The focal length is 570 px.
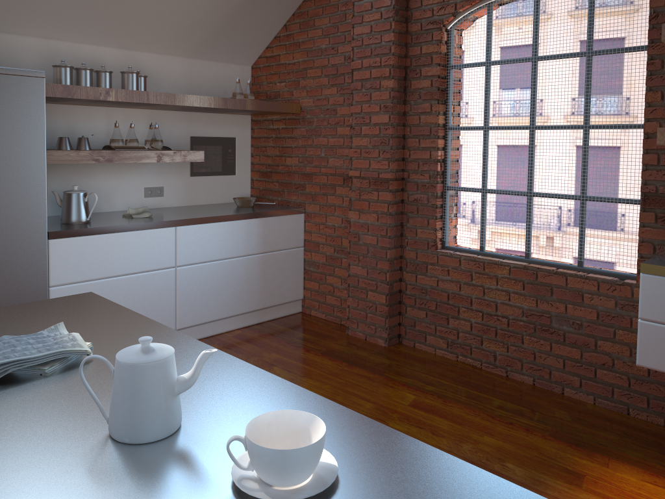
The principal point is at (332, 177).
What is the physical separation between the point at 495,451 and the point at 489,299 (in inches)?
42.3

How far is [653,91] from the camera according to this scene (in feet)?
9.35

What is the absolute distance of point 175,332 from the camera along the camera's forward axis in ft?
4.75

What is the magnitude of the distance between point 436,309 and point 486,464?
1.37 m

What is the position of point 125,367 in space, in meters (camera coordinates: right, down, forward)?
(-0.33, 0.30, 0.91)

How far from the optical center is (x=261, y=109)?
14.3ft

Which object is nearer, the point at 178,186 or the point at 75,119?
the point at 75,119

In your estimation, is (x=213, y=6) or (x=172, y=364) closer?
(x=172, y=364)

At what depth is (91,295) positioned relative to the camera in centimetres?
178

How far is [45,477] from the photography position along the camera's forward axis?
82 cm

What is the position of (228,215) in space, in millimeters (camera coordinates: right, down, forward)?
(-748, 273, 4127)

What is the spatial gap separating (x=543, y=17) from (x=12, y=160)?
5.77 m

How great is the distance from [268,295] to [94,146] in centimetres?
170

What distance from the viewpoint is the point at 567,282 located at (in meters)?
3.17

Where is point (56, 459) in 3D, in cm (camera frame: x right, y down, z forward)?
(-42, 42, 86)

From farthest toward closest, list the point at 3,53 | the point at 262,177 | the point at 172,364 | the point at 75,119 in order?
the point at 262,177, the point at 75,119, the point at 3,53, the point at 172,364

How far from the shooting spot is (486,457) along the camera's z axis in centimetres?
255

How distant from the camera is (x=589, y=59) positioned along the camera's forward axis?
10.3ft

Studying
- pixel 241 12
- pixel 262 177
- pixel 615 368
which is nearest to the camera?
pixel 615 368

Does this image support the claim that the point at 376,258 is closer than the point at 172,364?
No

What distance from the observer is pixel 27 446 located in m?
0.90

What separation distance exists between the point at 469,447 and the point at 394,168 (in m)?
1.82

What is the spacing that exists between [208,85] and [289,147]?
33.5 inches
